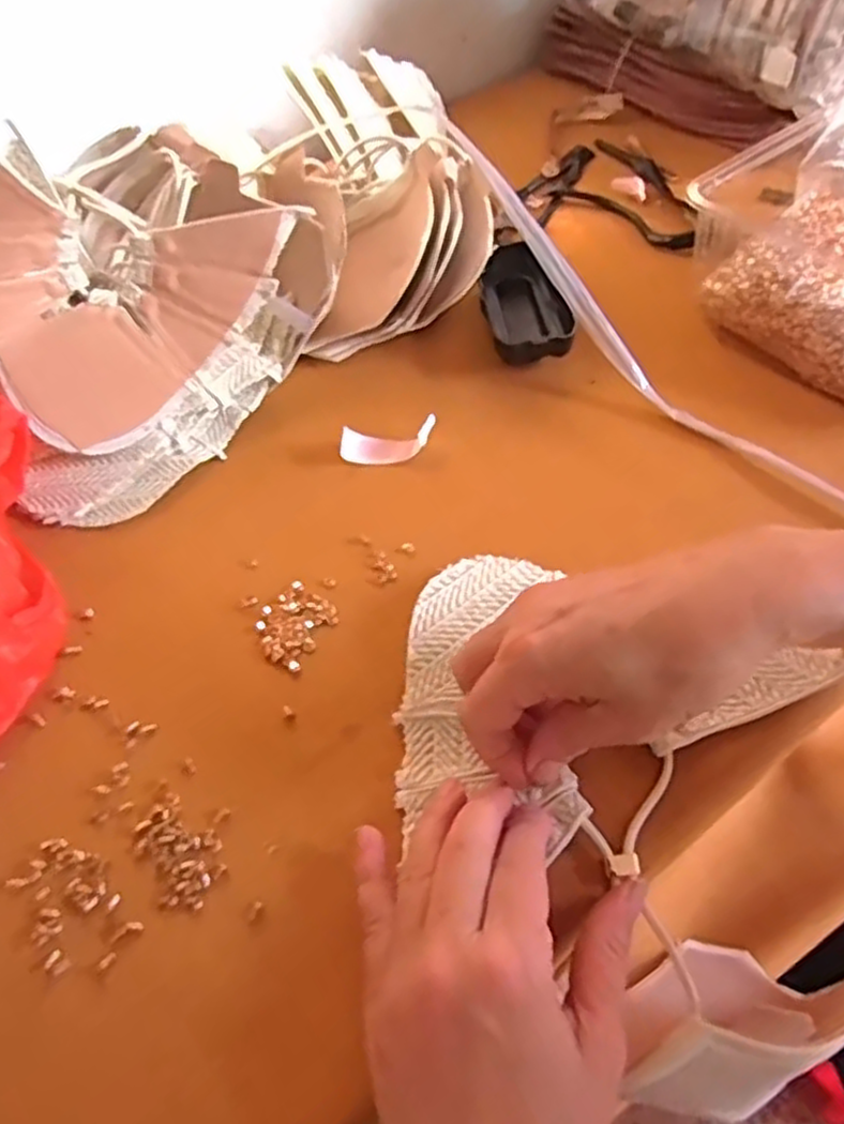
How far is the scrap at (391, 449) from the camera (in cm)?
45.4
